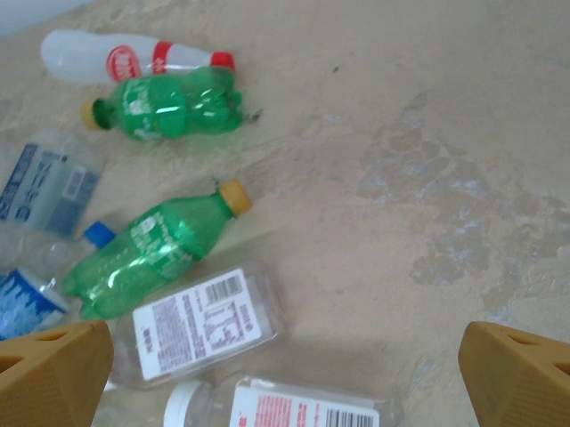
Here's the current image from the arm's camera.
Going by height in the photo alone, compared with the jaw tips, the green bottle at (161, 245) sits higher.
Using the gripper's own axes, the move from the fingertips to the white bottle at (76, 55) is 223 mm to the left, 54 mm up and 331 mm forward.
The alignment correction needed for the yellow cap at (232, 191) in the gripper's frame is 43 mm to the left and 40 mm down.
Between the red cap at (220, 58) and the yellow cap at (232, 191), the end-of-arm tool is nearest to the yellow cap.
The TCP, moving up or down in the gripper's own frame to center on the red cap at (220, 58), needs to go 52 mm up.
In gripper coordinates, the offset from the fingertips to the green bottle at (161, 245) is 93 mm to the left, 67 mm down and 152 mm forward.
